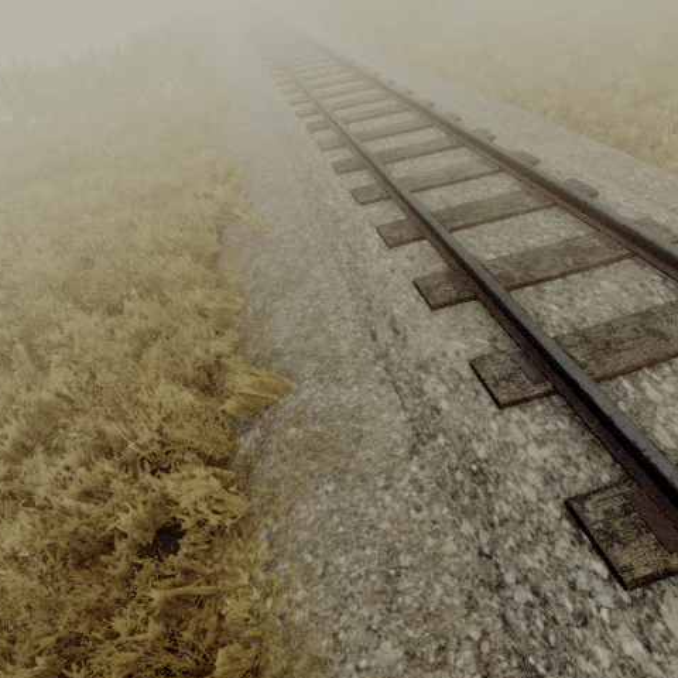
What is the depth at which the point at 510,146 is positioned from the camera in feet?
21.9

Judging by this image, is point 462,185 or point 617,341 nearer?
point 617,341

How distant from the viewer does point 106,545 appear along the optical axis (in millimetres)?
3446

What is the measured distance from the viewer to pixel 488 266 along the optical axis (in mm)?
4216

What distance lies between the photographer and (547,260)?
413 centimetres

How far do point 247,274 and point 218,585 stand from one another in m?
3.50

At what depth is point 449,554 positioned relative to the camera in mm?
2439

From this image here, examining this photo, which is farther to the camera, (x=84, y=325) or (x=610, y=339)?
(x=84, y=325)

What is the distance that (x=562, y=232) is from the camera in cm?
459

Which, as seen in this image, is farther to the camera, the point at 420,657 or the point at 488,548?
the point at 488,548

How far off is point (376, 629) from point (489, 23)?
1983cm

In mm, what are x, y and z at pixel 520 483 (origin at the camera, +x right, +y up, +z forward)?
(1059, -844, 2534)

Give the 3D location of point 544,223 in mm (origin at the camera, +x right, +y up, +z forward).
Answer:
(2205, 1221, 4774)

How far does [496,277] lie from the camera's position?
13.3 feet

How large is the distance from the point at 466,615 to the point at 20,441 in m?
4.19

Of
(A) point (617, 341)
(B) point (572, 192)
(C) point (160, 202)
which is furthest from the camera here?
(C) point (160, 202)

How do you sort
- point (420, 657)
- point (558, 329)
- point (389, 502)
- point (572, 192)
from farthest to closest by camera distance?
point (572, 192) → point (558, 329) → point (389, 502) → point (420, 657)

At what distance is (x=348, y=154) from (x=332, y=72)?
21.9 ft

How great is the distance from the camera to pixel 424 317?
387 cm

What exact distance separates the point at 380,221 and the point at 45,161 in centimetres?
891

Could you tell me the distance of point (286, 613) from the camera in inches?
98.4

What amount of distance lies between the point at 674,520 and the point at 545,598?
0.77 meters

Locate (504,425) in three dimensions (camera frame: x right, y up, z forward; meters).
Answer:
(1.08, -0.57, 2.86)
